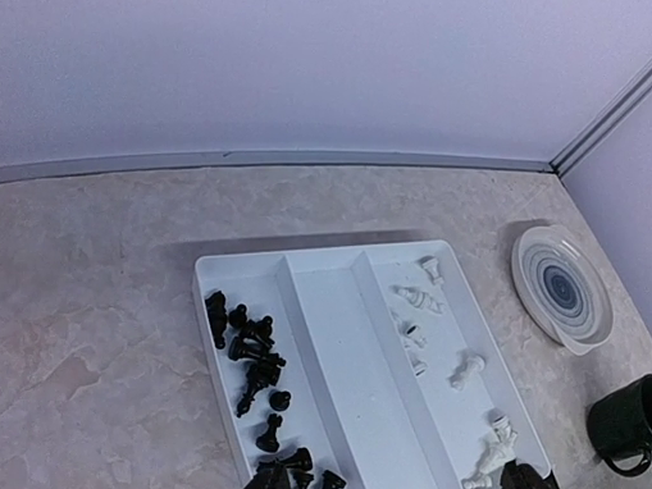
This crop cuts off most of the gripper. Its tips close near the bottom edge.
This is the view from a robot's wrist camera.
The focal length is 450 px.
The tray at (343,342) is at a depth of 397 millimeters.
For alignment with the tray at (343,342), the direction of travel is left.
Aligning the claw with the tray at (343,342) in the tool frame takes 40 millimeters to the left and 150 millimeters down.
